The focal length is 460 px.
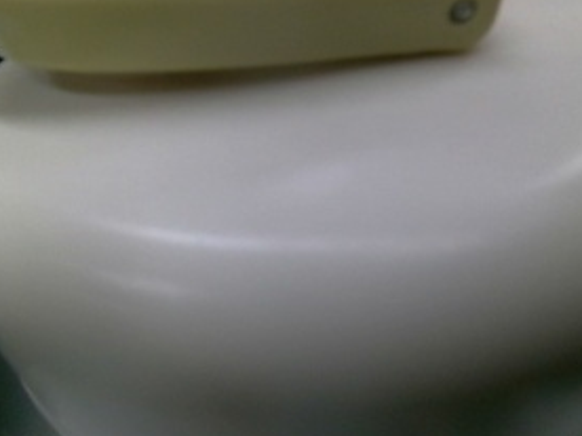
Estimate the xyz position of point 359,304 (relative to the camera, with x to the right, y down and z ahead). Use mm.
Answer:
(7, 9, 46)

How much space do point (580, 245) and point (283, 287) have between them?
1.25 inches

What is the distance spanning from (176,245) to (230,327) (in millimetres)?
10

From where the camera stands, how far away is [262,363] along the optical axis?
47 mm

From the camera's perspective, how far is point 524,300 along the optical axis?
4.8cm

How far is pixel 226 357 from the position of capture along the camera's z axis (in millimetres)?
47

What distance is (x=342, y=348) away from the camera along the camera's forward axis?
4.6cm

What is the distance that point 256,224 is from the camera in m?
0.05

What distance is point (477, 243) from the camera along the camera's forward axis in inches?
1.89

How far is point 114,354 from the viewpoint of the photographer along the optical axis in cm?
5.0

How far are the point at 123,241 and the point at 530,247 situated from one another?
0.04 meters

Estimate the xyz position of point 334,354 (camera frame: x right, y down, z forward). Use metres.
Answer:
(0.004, 0.014, 0.047)

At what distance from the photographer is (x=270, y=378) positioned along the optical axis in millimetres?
47

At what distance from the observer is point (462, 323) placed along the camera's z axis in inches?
1.86

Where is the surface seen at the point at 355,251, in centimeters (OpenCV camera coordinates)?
(0.6, 0.3, 4.7)

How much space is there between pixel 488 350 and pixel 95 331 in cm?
4.2
